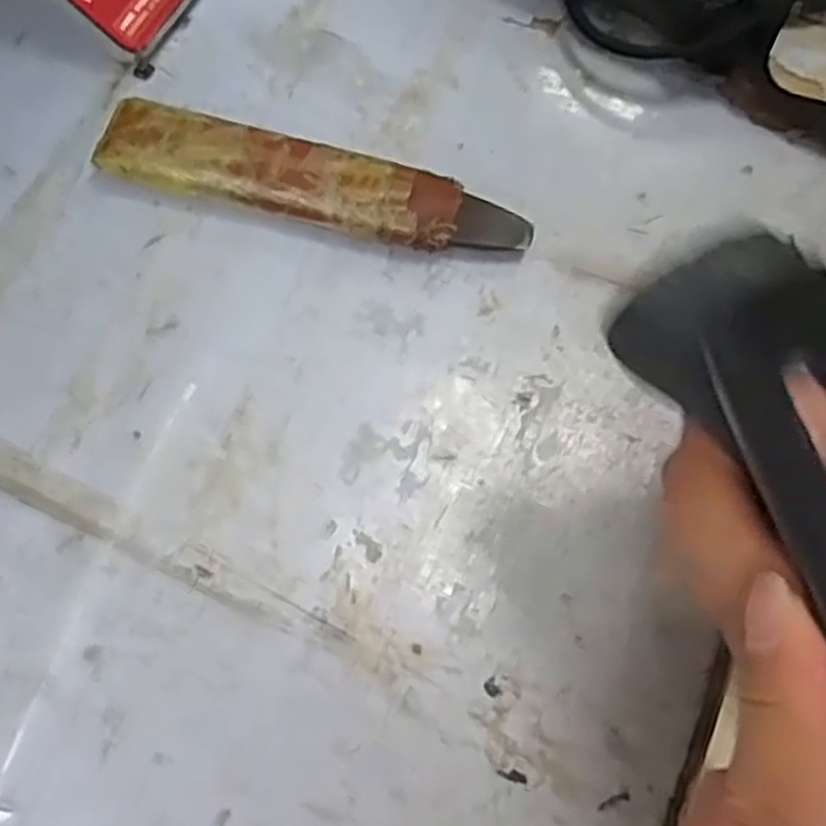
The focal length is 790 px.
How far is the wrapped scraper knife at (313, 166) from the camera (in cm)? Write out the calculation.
Opposite edges: (103, 131), (531, 236)
Real size across the line of sight: about 19.2 cm
Size in the image = sqrt((531 - 103)^2 + (236 - 131)^2) = 441 px
Depth = focal length * real size / size in the image = 790 * 19.2 / 441 = 34.4 cm
